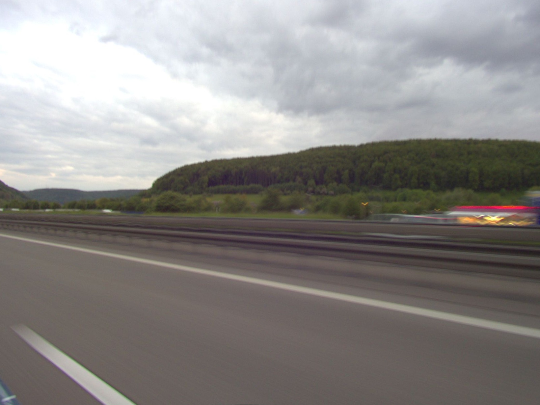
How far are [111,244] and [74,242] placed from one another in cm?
246

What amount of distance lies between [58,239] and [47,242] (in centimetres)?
187

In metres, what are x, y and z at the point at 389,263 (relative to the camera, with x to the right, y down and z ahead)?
(2.21, 1.09, 6.40)

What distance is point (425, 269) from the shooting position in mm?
6125

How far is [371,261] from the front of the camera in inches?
261

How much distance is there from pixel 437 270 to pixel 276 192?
2903 inches

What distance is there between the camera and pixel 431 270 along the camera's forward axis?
6.06 meters

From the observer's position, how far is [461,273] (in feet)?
19.1

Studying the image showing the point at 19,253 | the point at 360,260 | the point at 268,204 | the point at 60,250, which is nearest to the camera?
the point at 360,260

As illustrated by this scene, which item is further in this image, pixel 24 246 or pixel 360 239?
pixel 24 246

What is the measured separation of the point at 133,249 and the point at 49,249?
3.25 m

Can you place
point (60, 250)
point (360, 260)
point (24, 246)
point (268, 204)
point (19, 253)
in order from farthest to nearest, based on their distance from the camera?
point (268, 204) → point (24, 246) → point (60, 250) → point (19, 253) → point (360, 260)

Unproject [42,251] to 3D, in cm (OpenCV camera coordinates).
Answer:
(-839, 175, 1188)

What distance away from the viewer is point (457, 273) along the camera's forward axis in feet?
19.2

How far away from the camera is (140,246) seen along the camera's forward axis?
534 inches

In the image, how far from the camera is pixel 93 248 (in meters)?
12.7

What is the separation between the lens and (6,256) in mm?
10512

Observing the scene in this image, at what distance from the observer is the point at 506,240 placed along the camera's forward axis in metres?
5.63

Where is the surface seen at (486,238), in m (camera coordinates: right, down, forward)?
(3.55, 0.58, 5.79)

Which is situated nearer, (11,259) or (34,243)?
(11,259)

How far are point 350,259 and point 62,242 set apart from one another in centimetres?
1410

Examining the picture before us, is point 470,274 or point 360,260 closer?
point 470,274

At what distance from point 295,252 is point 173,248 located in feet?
21.8
